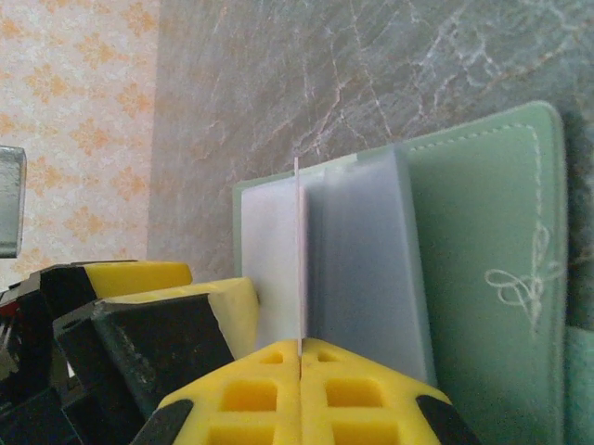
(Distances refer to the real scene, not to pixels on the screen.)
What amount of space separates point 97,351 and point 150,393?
21mm

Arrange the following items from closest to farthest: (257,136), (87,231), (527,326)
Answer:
(527,326) → (257,136) → (87,231)

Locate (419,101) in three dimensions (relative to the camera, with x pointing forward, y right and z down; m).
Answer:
(0.100, 0.033, -0.033)

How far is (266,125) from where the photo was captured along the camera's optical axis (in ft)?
0.629

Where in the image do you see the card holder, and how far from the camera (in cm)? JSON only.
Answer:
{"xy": [491, 270], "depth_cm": 7.6}

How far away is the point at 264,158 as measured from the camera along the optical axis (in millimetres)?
191

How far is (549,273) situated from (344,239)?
0.055m

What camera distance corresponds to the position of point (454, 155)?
3.37 inches

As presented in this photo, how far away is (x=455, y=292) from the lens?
0.273 feet

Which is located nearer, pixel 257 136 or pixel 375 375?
pixel 375 375

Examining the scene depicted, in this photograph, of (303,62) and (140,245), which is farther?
(140,245)

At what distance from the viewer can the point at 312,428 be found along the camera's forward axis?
56 millimetres

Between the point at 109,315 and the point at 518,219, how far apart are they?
4.44 inches

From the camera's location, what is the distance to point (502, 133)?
0.076 m

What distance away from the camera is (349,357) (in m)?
0.079

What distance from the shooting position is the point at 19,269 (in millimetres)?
548

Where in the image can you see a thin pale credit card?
(300, 250)

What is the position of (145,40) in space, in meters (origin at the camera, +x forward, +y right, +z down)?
(0.626, -0.271, -0.312)
